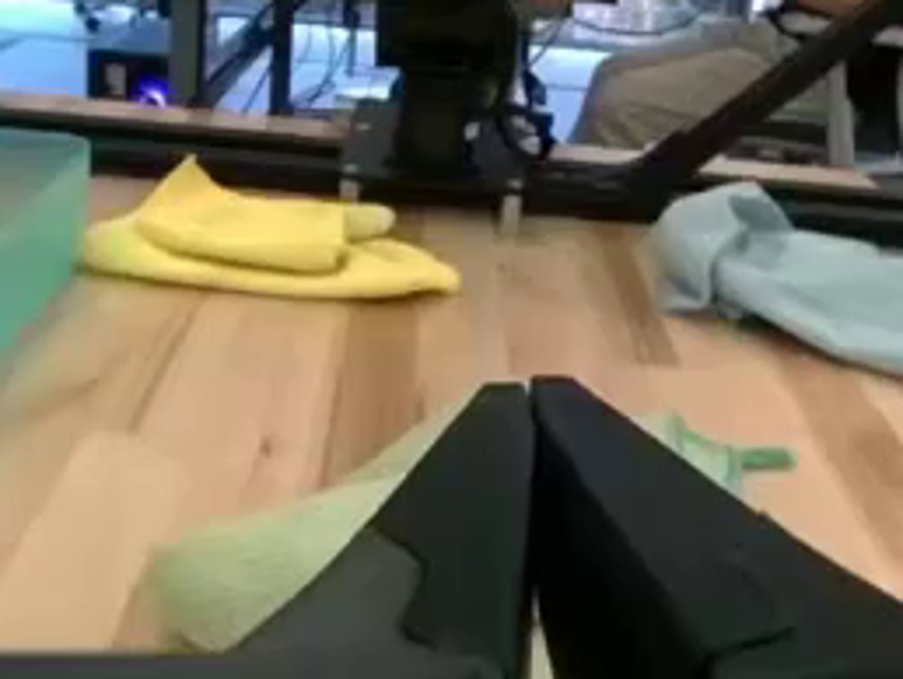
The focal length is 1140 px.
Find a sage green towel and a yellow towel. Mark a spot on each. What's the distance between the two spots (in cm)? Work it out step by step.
Sage green towel: at (232, 572), depth ≈ 36.3 cm
Yellow towel: at (292, 250), depth ≈ 57.6 cm
Difference in the image plane ≈ 10.0 cm
Depth difference = 57.6 - 36.3 = 21.3 cm
Total distance = sqrt(difference in the image plane^2 + depth difference^2) = sqrt(10.0^2 + 21.3^2) = 23.5 cm
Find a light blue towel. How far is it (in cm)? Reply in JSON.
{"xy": [852, 295], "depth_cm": 58.2}
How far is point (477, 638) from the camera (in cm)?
5.9
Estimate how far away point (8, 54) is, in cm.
319.5
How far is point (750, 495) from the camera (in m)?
0.442
